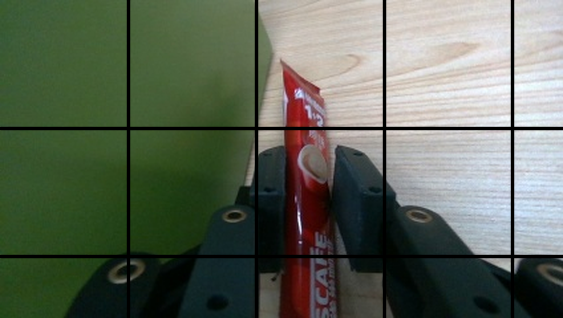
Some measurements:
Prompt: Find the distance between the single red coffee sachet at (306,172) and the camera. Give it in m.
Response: The single red coffee sachet at (306,172) sits about 0.089 m away.

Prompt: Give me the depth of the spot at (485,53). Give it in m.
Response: The camera is 0.127 m from the spot at (485,53).

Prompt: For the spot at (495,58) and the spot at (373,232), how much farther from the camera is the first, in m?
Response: by 0.053 m

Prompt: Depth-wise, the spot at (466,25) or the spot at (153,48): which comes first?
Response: The spot at (153,48) is closer to the camera.

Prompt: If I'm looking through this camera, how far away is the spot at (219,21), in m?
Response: 0.110 m or so.

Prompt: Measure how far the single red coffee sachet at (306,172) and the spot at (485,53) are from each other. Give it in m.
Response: roughly 0.105 m

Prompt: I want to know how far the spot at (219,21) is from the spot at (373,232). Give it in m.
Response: I'd say 0.093 m.

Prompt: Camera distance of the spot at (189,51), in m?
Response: About 0.092 m.

